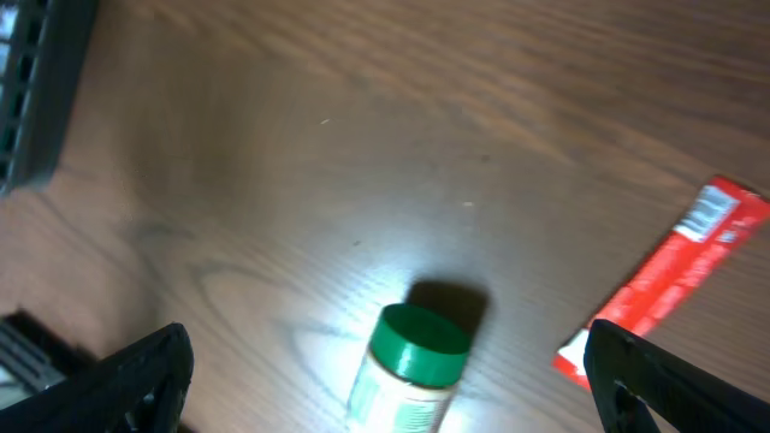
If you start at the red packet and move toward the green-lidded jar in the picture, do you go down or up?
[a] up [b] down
b
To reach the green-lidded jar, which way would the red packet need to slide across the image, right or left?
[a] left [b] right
a
